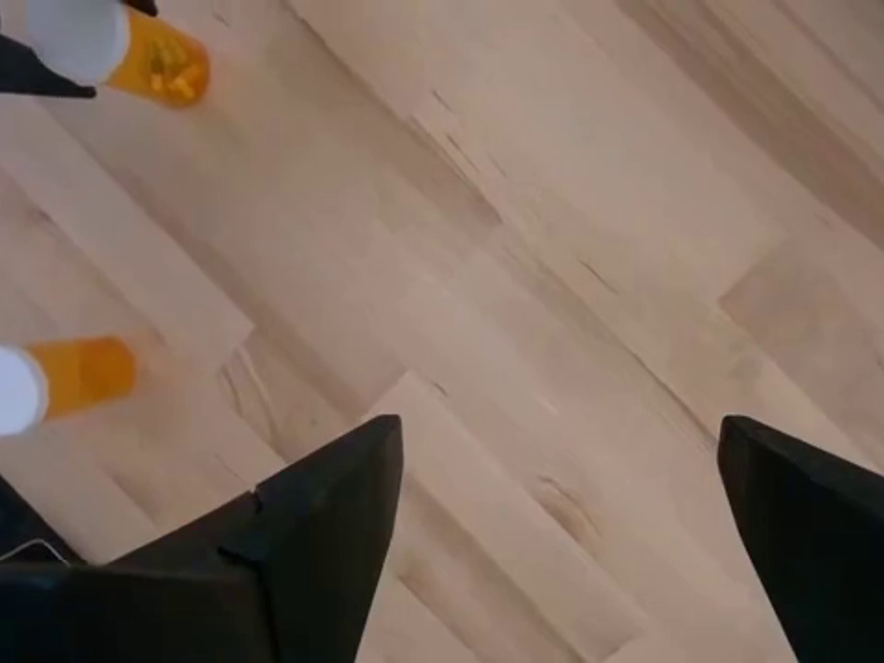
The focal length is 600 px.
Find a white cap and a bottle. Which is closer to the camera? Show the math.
White cap: at (2, 383), depth ≈ 28.5 cm
Bottle: at (104, 45), depth ≈ 25.7 cm
Depths: 25.7 < 28.5
Closer: bottle
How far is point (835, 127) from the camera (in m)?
0.277
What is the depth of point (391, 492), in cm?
9.7
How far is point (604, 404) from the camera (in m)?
0.308
